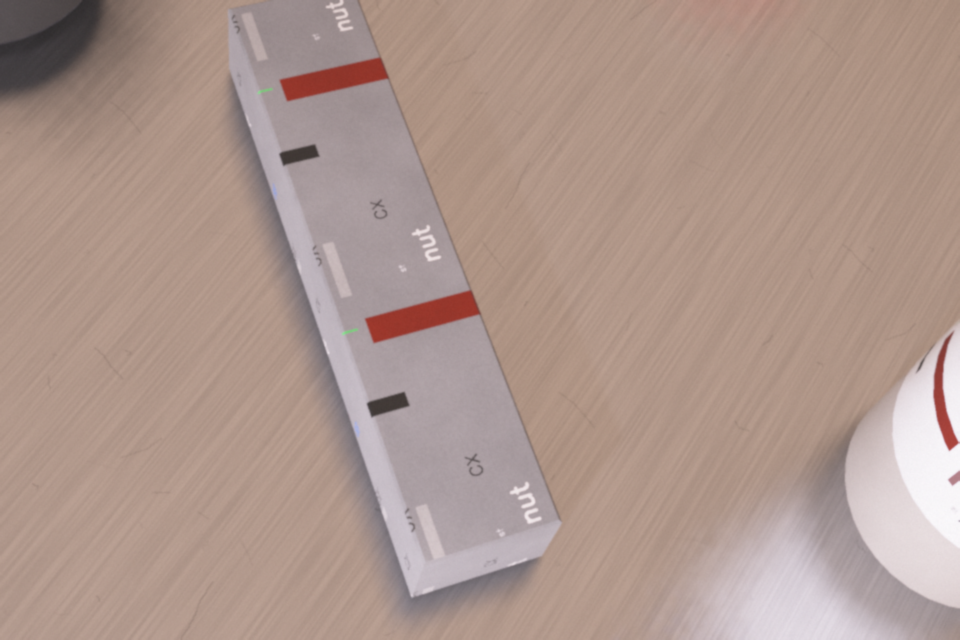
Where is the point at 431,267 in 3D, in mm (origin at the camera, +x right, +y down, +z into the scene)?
(-14, -16, 457)

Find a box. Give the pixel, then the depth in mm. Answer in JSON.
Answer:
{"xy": [389, 295], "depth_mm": 451}

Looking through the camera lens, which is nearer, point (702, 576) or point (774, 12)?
point (702, 576)

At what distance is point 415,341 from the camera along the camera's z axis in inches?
17.55

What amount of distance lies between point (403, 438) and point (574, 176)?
129 millimetres

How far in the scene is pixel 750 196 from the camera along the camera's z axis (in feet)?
1.718

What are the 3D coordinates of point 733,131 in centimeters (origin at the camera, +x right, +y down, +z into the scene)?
(8.8, -6.5, 53.4)

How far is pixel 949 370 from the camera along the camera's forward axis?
1.358 feet

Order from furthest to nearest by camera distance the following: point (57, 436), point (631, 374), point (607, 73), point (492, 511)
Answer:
point (607, 73) → point (631, 374) → point (57, 436) → point (492, 511)

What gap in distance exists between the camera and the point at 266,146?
0.485 m

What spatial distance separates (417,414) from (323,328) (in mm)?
53

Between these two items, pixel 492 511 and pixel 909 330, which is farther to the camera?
pixel 909 330

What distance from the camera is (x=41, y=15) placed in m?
0.501

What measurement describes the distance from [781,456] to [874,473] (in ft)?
0.109

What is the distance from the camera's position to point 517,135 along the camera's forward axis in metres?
0.521

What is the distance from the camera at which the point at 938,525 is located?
436 mm

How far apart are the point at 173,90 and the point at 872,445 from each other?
25.2 centimetres

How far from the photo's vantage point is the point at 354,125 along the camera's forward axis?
1.553 feet
